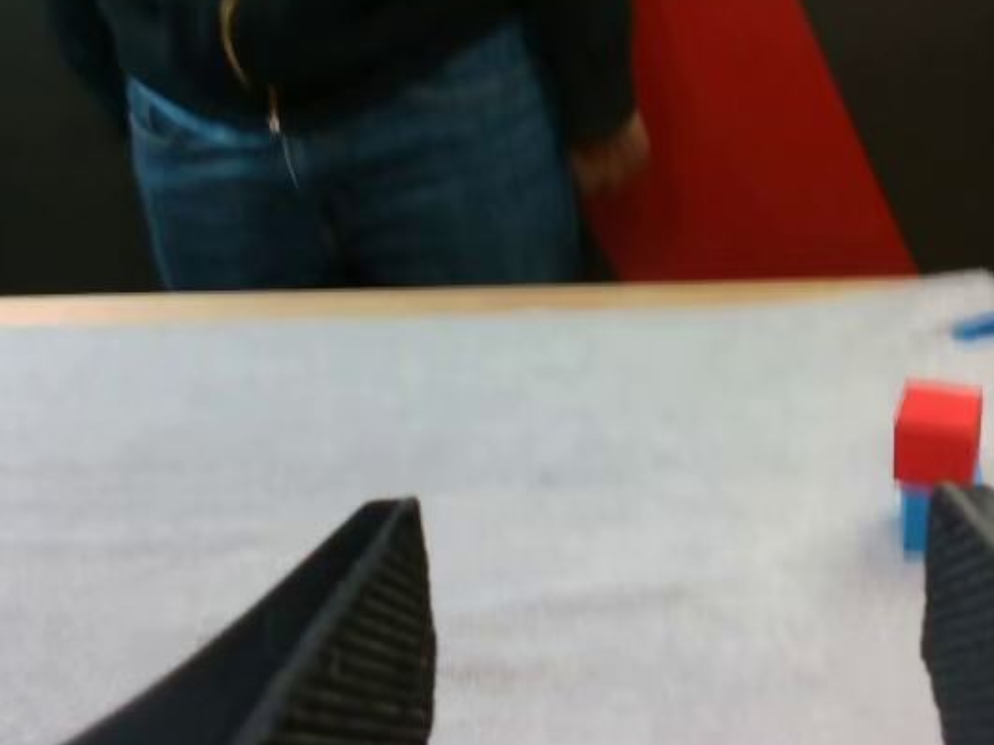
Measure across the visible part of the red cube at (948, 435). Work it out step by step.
Actual size: about 3.9 cm
Opposite edges: (897, 432), (980, 438)
Size in pixels = sqrt((980 - 897)^2 + (438 - 432)^2) = 83 px
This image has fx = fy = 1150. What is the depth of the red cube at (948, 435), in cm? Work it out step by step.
Depth = focal length * actual size / size in pixels = 1150 * 3.9 / 83 = 54.0 cm
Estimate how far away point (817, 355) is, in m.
0.768
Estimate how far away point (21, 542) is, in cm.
68.0
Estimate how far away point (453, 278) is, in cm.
98.2
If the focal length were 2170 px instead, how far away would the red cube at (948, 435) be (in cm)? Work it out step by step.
Depth = focal length * actual size / size in pixels = 2170 * 3.9 / 83 = 102.0 cm
